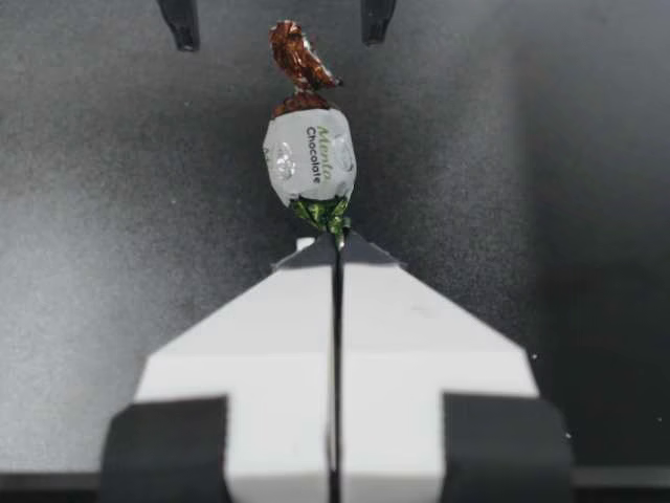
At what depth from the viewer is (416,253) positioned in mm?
367

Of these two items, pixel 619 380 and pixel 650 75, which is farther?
pixel 650 75

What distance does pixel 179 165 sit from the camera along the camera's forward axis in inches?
15.16

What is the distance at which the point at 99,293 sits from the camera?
36.1cm

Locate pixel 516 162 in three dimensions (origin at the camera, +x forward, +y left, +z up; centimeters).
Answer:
(38.6, -10.7, 5.7)

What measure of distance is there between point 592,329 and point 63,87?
335mm

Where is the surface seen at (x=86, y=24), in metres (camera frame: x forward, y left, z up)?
(0.415, 0.153, 0.147)

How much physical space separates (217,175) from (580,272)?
8.28 inches

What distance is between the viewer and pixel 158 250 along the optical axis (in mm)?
368

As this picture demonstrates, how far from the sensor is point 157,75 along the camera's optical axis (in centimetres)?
40.3

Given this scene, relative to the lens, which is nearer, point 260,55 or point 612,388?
point 612,388

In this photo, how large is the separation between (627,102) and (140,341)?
31.4 cm

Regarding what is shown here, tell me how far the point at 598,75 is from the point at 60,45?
33.0 cm

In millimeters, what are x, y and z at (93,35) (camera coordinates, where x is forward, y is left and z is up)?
(412, 147, 140)

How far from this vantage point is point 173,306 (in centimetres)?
35.8

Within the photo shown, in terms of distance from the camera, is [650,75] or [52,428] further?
[650,75]

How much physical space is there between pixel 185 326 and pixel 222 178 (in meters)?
0.088

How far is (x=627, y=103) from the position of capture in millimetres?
399

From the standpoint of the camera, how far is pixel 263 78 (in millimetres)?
402

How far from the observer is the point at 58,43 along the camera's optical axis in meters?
0.410
